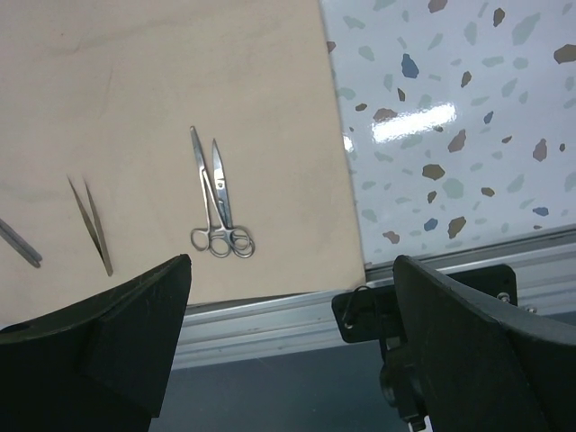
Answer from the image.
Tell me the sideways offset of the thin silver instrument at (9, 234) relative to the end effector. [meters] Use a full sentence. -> Compared with the fingertips, the thin silver instrument at (9, 234) sits off to the side by 0.349 meters left.
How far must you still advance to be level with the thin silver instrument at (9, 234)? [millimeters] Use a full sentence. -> The forward offset of the thin silver instrument at (9, 234) from the gripper's fingertips along the approach axis is 179 millimeters.
